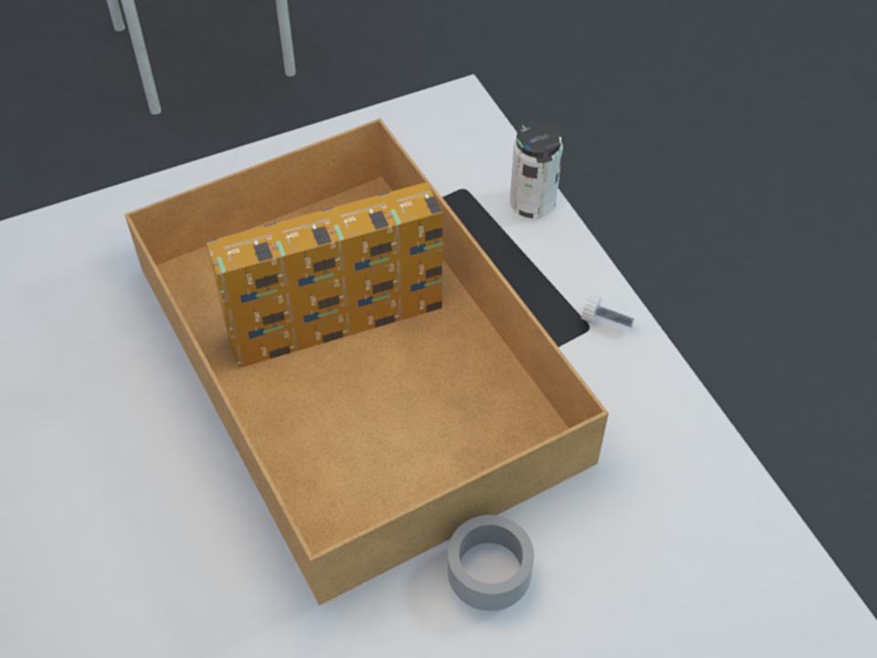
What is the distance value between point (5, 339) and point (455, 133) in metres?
0.759

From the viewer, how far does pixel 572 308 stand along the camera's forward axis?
1.640 m

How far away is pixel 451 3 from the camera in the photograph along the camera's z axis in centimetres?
333.3

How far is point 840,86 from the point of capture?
311.6cm

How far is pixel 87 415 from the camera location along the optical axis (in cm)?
152.8

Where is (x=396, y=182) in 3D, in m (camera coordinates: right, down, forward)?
(-0.065, -0.223, 1.744)

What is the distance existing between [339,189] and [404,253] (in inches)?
11.80

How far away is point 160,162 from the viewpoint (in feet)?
9.622

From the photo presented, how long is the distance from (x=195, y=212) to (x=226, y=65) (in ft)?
5.360

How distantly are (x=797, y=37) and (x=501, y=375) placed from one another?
2112 mm

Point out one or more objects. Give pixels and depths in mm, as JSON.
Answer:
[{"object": "box", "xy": [329, 273], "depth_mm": 1488}]

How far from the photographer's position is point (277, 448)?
4.902 feet

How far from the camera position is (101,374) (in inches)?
61.76

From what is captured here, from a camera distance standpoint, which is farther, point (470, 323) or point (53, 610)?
point (470, 323)

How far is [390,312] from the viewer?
1598 mm

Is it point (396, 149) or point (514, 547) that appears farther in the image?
point (396, 149)

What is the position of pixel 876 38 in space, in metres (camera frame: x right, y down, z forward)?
(1.239, -0.820, 3.239)
